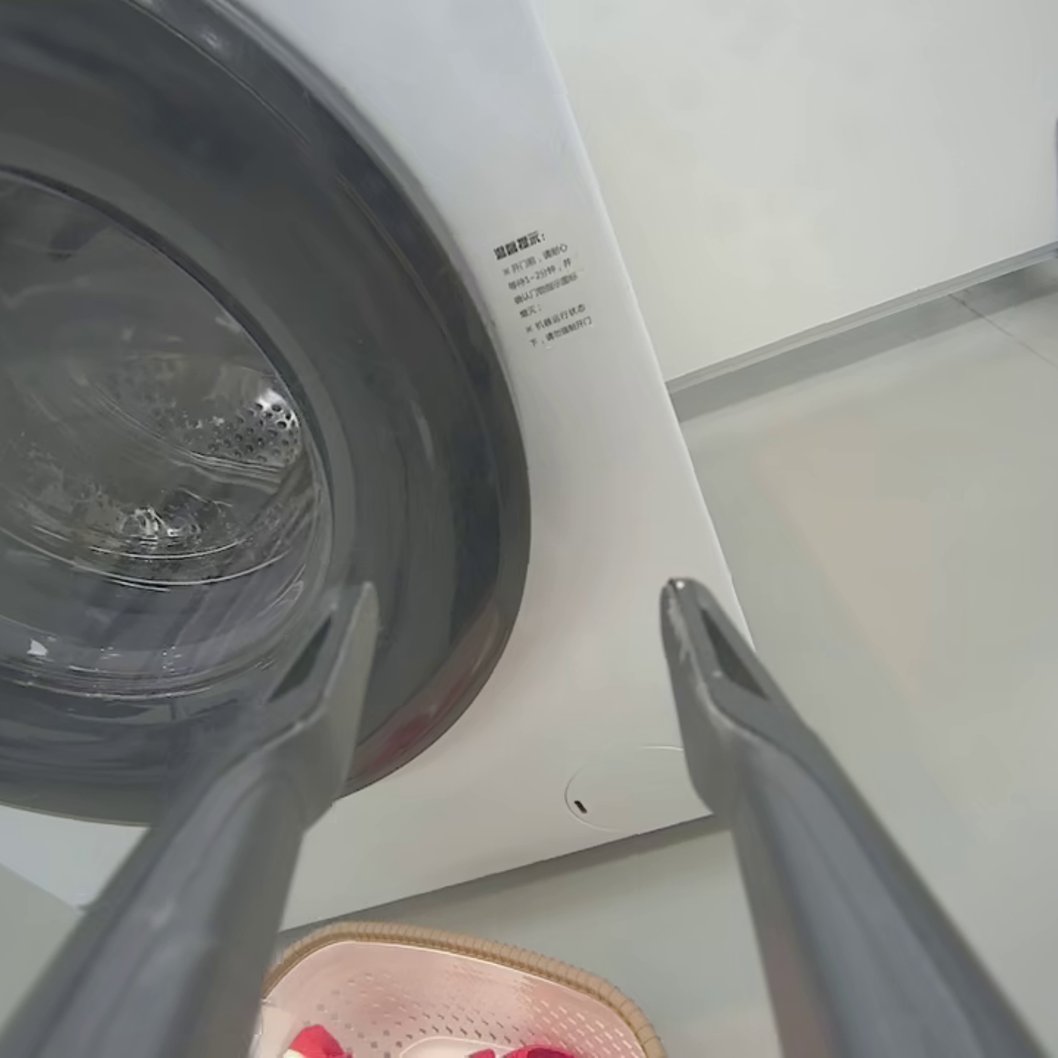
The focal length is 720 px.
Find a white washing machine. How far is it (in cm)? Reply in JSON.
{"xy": [128, 340], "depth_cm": 35.5}
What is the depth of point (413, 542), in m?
0.36
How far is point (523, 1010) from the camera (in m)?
0.47
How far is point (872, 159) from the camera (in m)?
0.80
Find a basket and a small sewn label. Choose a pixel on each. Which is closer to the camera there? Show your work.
Basket: at (422, 994), depth ≈ 48.0 cm
Small sewn label: at (540, 274), depth ≈ 31.0 cm
Compare the depths: 31.0 < 48.0
Closer: small sewn label
